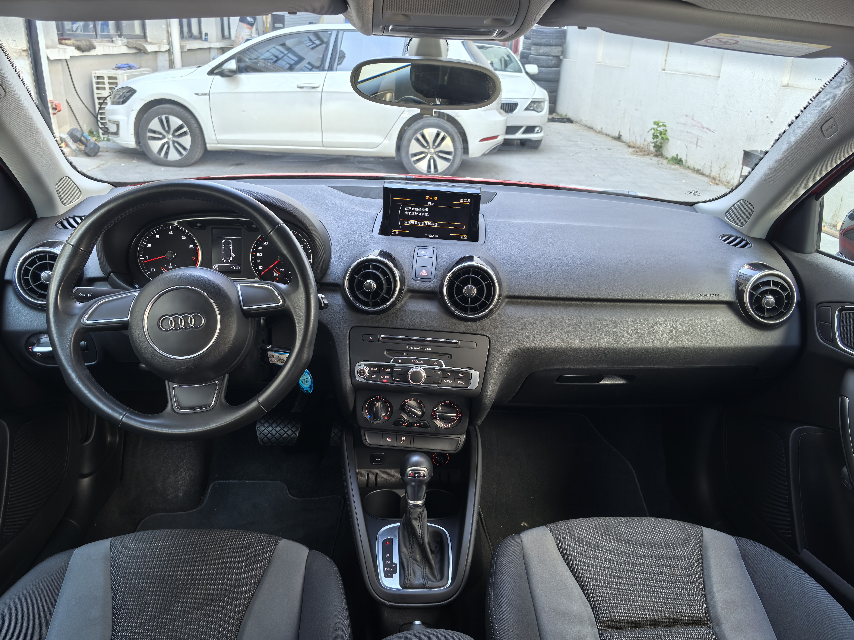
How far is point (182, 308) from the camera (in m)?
0.909
